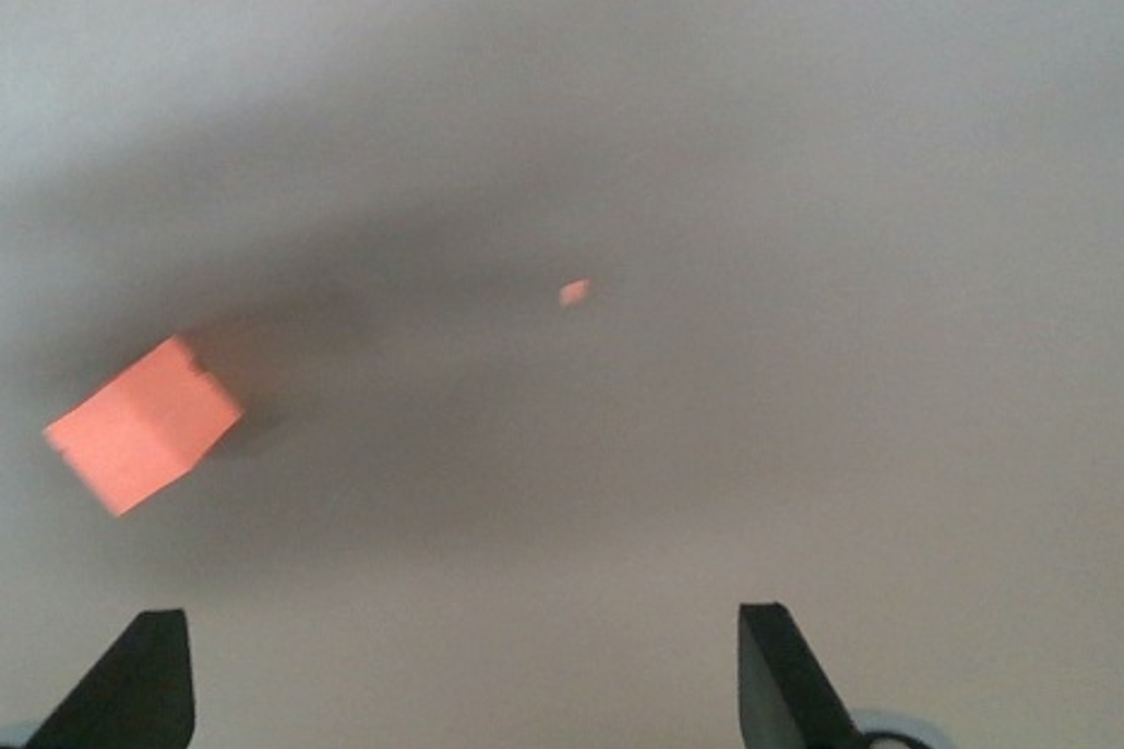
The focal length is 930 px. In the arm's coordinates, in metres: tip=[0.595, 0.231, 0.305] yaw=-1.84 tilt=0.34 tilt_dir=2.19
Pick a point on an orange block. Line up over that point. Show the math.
Orange block: pixel (145, 430)
Going straight down, the gripper lands at: (636, 168)
Gap right in the image: about -0.239 m
Gap up in the image: about -0.127 m
Image right, in the arm's axes = (cos(yaw), sin(yaw)) = (cos(-1.84), sin(-1.84)) = (-0.266, -0.964)
Image up, in the arm's axes = (-sin(yaw), cos(yaw)) = (0.964, -0.266)
Move = gap right * image right + gap up * image up = -0.239 * (-0.266, -0.964) + (-0.127) * (0.964, -0.266) = (-0.059, 0.264) m
Target = tip + move = (0.595, 0.231) + (-0.059, 0.264) = (0.536, 0.495) m
Length of the move = sqrt((-0.059)^2 + 0.264^2) = 0.271 m
Already lined up (within 0.02 m)? 0.271 >= 0.02, so no
